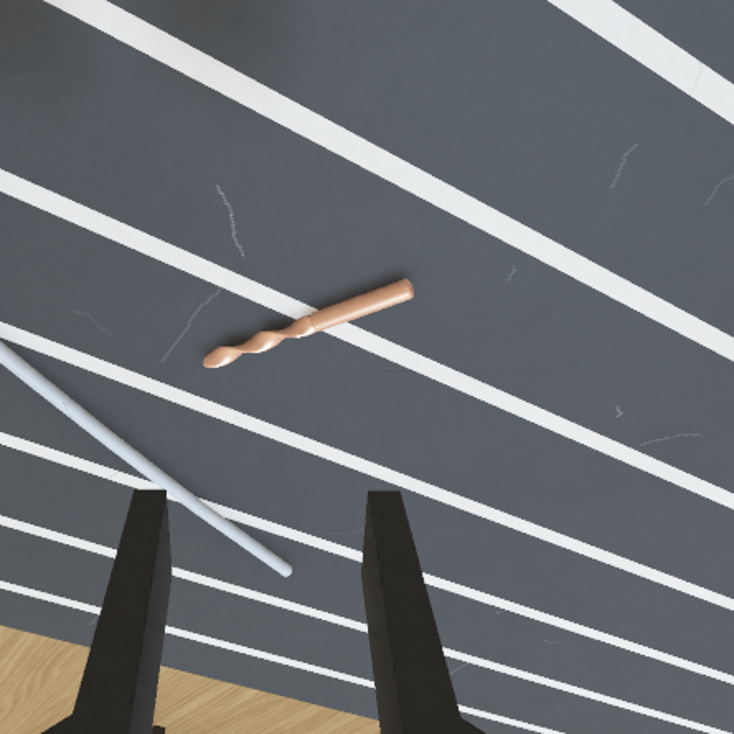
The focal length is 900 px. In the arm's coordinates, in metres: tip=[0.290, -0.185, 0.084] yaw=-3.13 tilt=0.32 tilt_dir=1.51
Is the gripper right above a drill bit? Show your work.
Drill bit: pixel (317, 322)
Going straight down, the gripper lands at: (276, 181)
Offset right in the image ≈ 0.012 m
Offset up in the image ≈ -0.043 m
Image right, in the arm's axes = (cos(yaw), sin(yaw)) = (cos(-3.13), sin(-3.13)) = (-1.000, -0.012)
Image up, in the arm's axes = (-sin(yaw), cos(yaw)) = (0.012, -1.000)
Move = offset right × image right + offset up × image up = 0.012 × (-1.000, -0.012) + (-0.043) × (0.012, -1.000) = (-0.013, 0.043) m
Target = tip + move = (0.290, -0.185) + (-0.013, 0.043) = (0.277, -0.142) m
Length of the move = √((-0.013)² + 0.043²) = 0.045 m
Lined up (within 0.02 m)? 0.045 ≥ 0.02, so no
